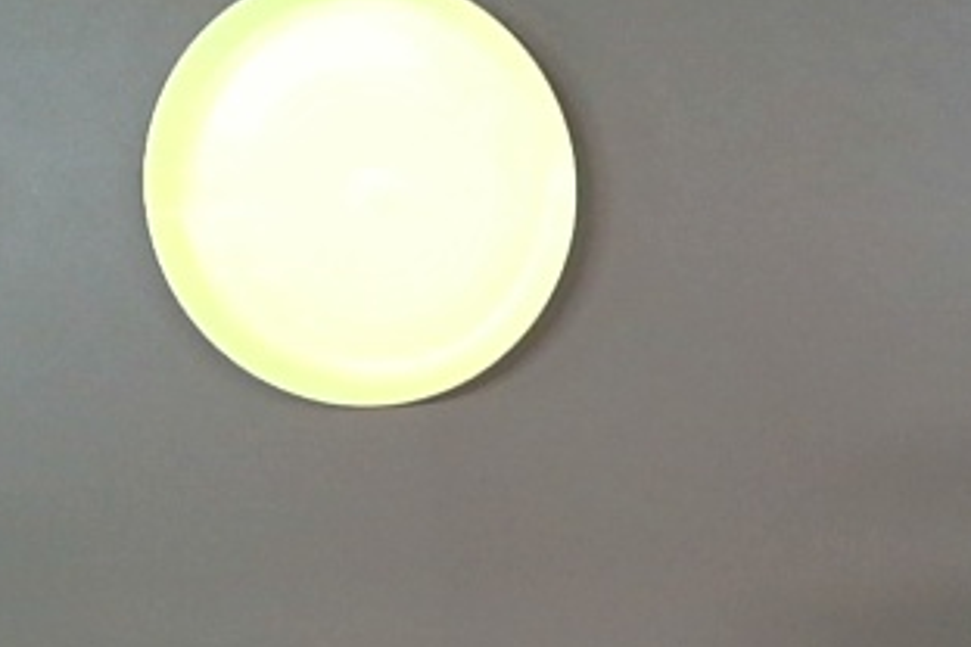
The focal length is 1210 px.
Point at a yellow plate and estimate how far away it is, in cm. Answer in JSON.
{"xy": [359, 188], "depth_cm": 53.1}
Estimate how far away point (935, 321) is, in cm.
54.2
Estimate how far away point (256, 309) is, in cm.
53.8
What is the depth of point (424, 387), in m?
0.535
